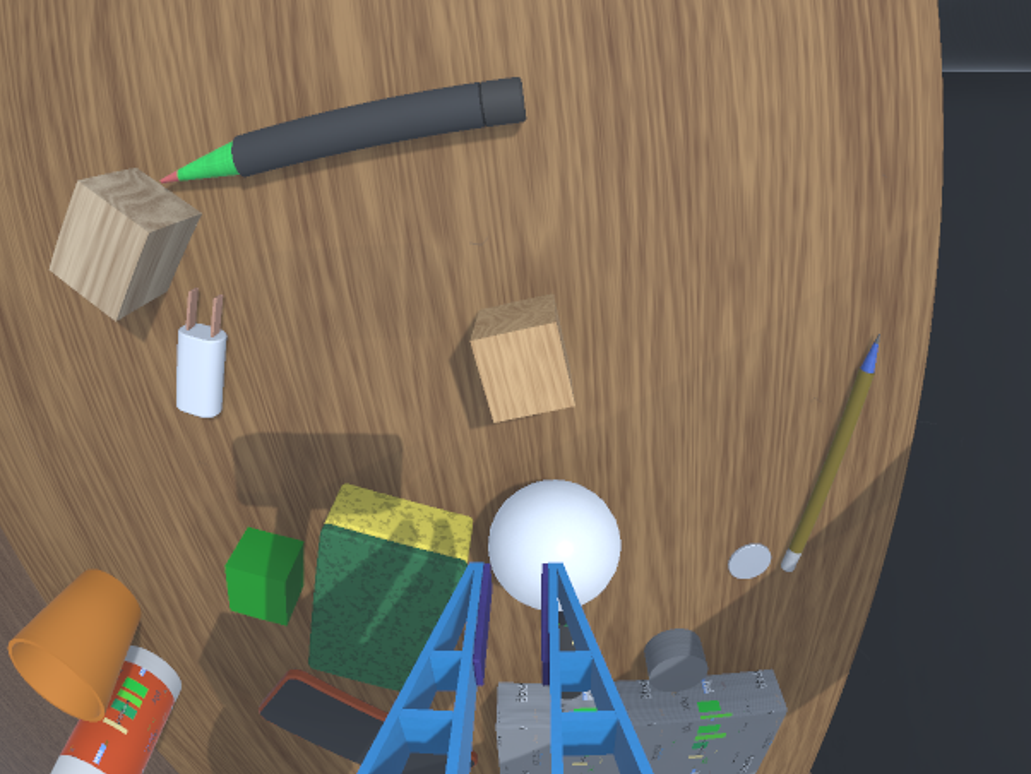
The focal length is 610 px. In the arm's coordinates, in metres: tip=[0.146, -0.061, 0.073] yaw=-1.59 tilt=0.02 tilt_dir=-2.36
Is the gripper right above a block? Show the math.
Block: pixel (523, 358)
Spot straight below the gripper: (523, 393)
Error right in the picture ≈ 0.000 m
Error up in the picture ≈ 0.013 m
Picture right, in the arm's axes = (cos(yaw), sin(yaw)) = (cos(-1.59), sin(-1.59)) = (-0.019, -1.000)
Picture up, in the arm's axes = (-sin(yaw), cos(yaw)) = (1.000, -0.019)
Move = error right · picture right + error up · picture up = 0.000 · (-0.019, -1.000) + 0.013 · (1.000, -0.019) = (0.013, 0.000) m
Goal = tip + move = (0.146, -0.061) + (0.013, 0.000) = (0.159, -0.061) m
Distance to move = √(0.013² + 0.000²) = 0.013 m
Lined up (within 0.02 m)? 0.013 < 0.02, so yes
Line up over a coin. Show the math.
Coin: pixel (749, 560)
Spot straight below the gripper: (523, 393)
Error right in the picture ≈ 0.113 m
Error up in the picture ≈ -0.115 m
Picture right, in the arm's axes = (cos(yaw), sin(yaw)) = (cos(-1.59), sin(-1.59)) = (-0.019, -1.000)
Picture up, in the arm's axes = (-sin(yaw), cos(yaw)) = (1.000, -0.019)
Move = error right · picture right + error up · picture up = 0.113 · (-0.019, -1.000) + (-0.115) · (1.000, -0.019) = (-0.117, -0.111) m
Goal = tip + move = (0.146, -0.061) + (-0.117, -0.111) = (0.029, -0.172) m
Distance to move = √((-0.117)² + (-0.111)²) = 0.161 m
Lined up before the move (within 0.02 m)? 0.161 ≥ 0.02, so no
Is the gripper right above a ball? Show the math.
Ball: pixel (554, 535)
Spot straight below the gripper: (523, 393)
Error right in the picture ≈ 0.010 m
Error up in the picture ≈ -0.055 m
Picture right, in the arm's axes = (cos(yaw), sin(yaw)) = (cos(-1.59), sin(-1.59)) = (-0.019, -1.000)
Picture up, in the arm's axes = (-sin(yaw), cos(yaw)) = (1.000, -0.019)
Move = error right · picture right + error up · picture up = 0.010 · (-0.019, -1.000) + (-0.055) · (1.000, -0.019) = (-0.055, -0.009) m
Goal = tip + move = (0.146, -0.061) + (-0.055, -0.009) = (0.091, -0.070) m
Distance to move = √((-0.055)² + (-0.009)²) = 0.056 m
Lined up (within 0.02 m)? 0.056 ≥ 0.02, so no
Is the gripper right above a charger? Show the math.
Charger: pixel (201, 362)
Spot straight below the gripper: (523, 393)
Error right in the picture ≈ -0.138 m
Error up in the picture ≈ 0.008 m
Picture right, in the arm's axes = (cos(yaw), sin(yaw)) = (cos(-1.59), sin(-1.59)) = (-0.019, -1.000)
Picture up, in the arm's axes = (-sin(yaw), cos(yaw)) = (1.000, -0.019)
Move = error right · picture right + error up · picture up = -0.138 · (-0.019, -1.000) + 0.008 · (1.000, -0.019) = (0.011, 0.138) m
Goal = tip + move = (0.146, -0.061) + (0.011, 0.138) = (0.157, 0.077) m
Distance to move = √(0.011² + 0.138²) = 0.138 m
Lined up (within 0.02 m)? 0.138 ≥ 0.02, so no
